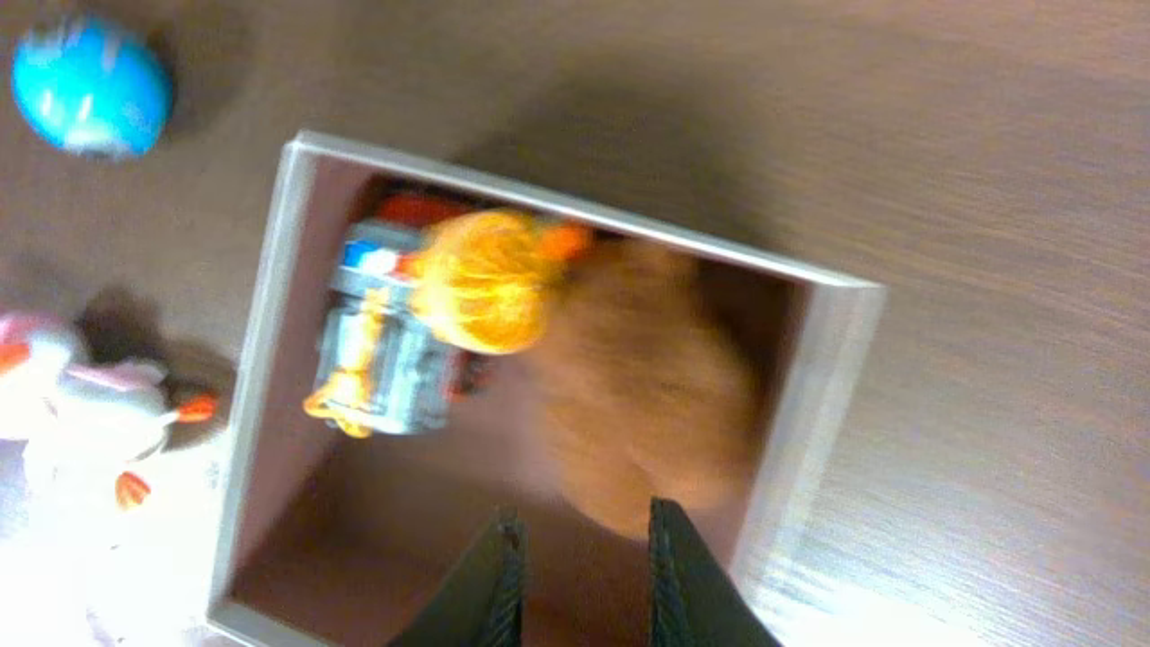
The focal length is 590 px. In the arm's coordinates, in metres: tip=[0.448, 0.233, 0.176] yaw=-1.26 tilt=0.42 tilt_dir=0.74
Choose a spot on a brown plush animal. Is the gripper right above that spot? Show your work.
Brown plush animal: at (649, 385)
Where the gripper would land: (627, 410)
Offset right in the picture ≈ 0.008 m
Offset up in the picture ≈ 0.009 m
Picture right, in the arm's axes = (cos(yaw), sin(yaw)) = (cos(-1.26), sin(-1.26)) = (0.306, -0.952)
Picture up, in the arm's axes = (-sin(yaw), cos(yaw)) = (0.952, 0.306)
Move = offset right · picture right + offset up · picture up = 0.008 · (0.306, -0.952) + 0.009 · (0.952, 0.306) = (0.011, -0.005) m
New position = tip + move = (0.448, 0.233) + (0.011, -0.005) = (0.459, 0.228) m
Distance to move = √(0.011² + (-0.005)²) = 0.012 m
Lined up (within 0.02 m)? 0.012 < 0.02, so yes
